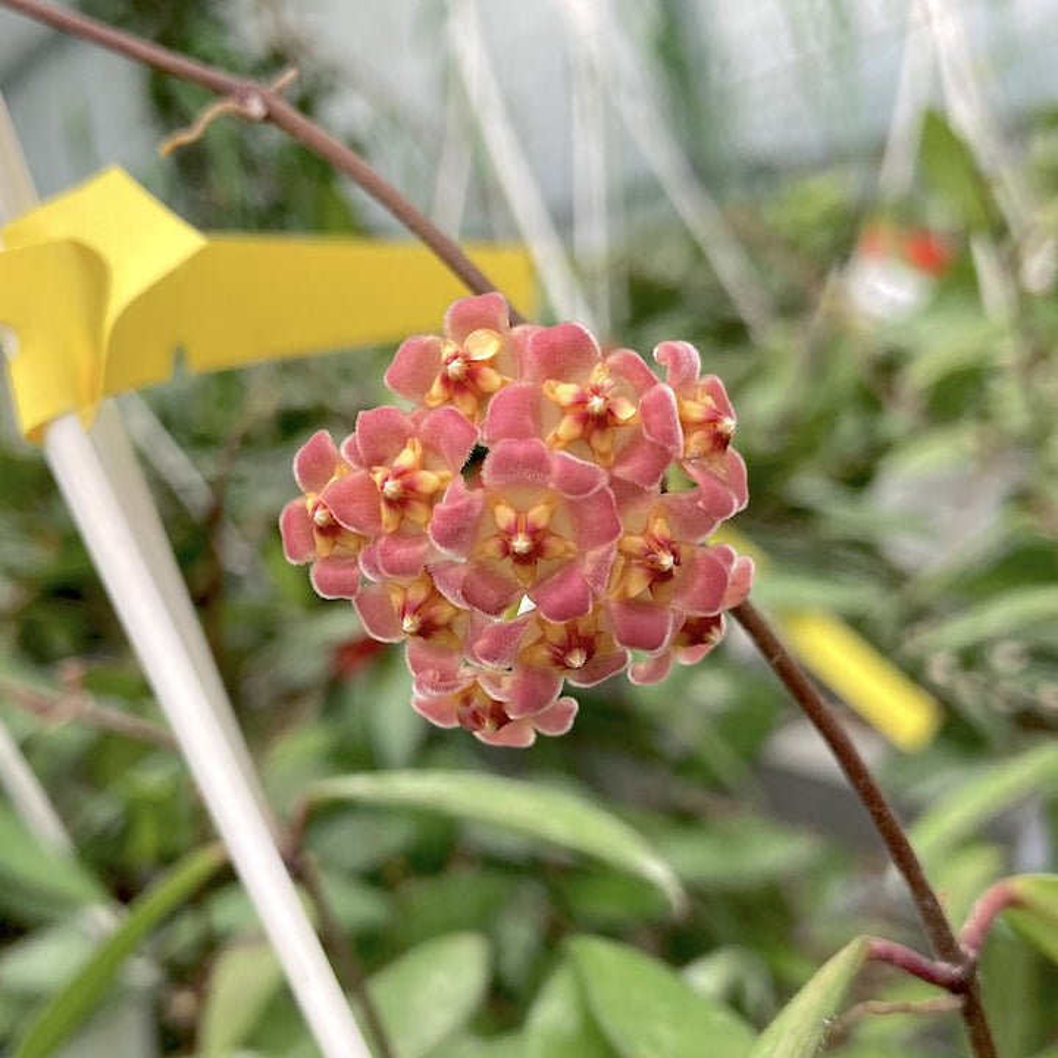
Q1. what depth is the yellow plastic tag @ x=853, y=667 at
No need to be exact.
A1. ~31cm

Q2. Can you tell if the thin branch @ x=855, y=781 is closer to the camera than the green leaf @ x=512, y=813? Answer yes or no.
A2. Yes

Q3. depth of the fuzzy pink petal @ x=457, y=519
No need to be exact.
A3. ~17cm

